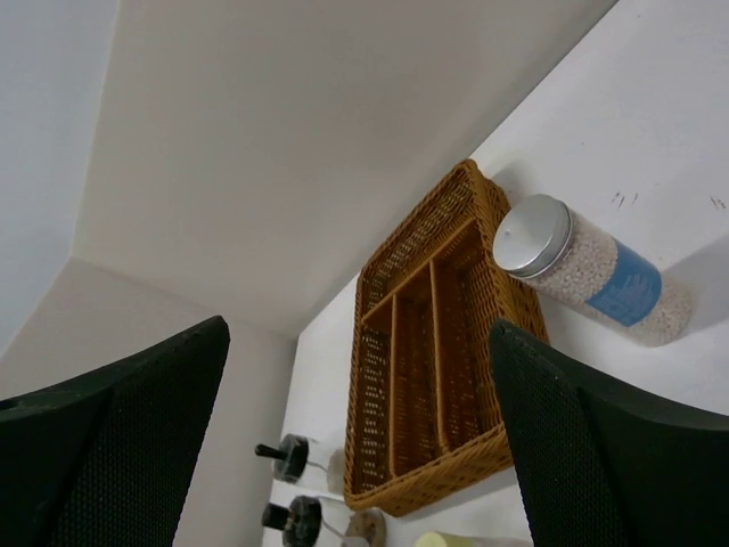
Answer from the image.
From this vantage point, how far off is pixel (133, 302)?
[A] 66cm
[B] 154cm
[C] 101cm
[C] 101cm
Which is nearer to the camera, would you say: pixel (443, 431) or pixel (109, 162)?
[A] pixel (109, 162)
[B] pixel (443, 431)
[B] pixel (443, 431)
Estimate depth: pixel (378, 252).
[A] 74cm
[B] 36cm
[C] 151cm
[A] 74cm
